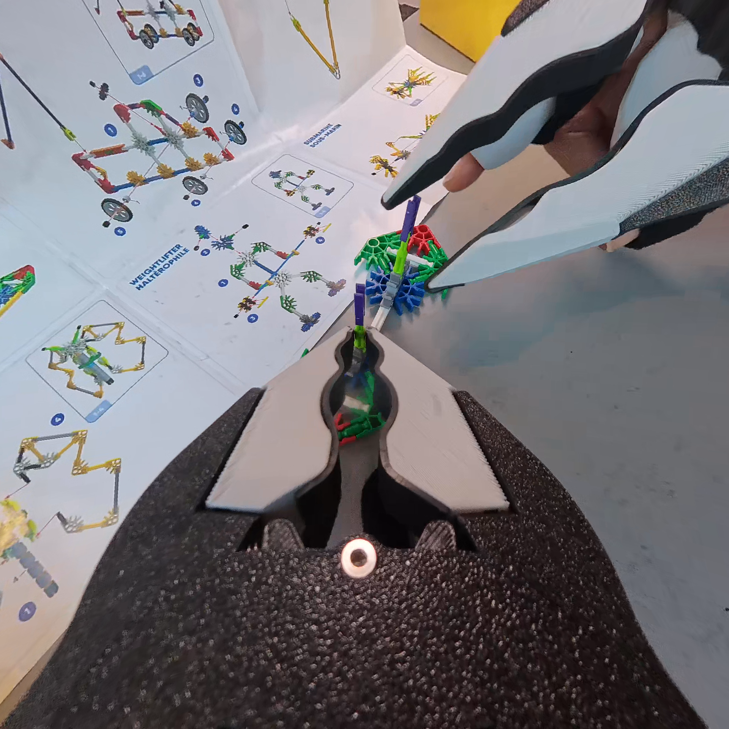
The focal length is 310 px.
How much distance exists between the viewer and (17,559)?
0.144m

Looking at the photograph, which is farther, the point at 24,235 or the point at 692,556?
the point at 24,235

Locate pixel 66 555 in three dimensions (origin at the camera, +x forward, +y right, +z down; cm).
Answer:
(14.4, -14.0, 9.0)

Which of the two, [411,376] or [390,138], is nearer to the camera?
[411,376]

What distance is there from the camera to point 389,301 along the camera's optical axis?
0.187 metres

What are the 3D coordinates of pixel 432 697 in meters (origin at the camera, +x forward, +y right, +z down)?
(0.039, 0.009, 0.042)

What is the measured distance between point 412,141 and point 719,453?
0.986ft

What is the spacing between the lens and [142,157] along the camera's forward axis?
0.221 metres

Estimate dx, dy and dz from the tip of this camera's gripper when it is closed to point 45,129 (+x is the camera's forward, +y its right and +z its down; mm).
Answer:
(26, -186, -123)

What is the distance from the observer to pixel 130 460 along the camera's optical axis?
16.2cm

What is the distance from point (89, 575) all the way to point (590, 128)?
0.312 m

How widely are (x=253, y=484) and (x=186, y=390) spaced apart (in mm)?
135

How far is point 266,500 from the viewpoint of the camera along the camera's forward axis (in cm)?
6.5

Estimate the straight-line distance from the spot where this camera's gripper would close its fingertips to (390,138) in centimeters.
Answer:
22.2

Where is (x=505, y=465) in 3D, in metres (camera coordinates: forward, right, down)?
(0.073, 0.034, 0.024)

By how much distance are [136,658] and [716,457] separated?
238mm

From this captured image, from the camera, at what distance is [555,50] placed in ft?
0.328

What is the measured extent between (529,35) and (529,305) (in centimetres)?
12.9

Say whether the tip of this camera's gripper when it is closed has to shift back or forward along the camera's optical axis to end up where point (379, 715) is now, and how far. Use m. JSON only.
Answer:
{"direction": "back", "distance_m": 0.115}

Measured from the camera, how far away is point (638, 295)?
19.6 cm

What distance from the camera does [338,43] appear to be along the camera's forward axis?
0.897 ft

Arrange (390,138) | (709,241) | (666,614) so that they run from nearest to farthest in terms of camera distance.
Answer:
(666,614), (709,241), (390,138)

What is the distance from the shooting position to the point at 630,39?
9.5 cm

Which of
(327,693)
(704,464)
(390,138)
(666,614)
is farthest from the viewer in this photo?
(390,138)

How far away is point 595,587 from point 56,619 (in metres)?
0.207

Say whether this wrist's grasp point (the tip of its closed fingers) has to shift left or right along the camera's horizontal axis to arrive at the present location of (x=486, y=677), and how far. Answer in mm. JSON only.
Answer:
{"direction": "right", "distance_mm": 16}

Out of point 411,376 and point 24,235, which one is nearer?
point 411,376
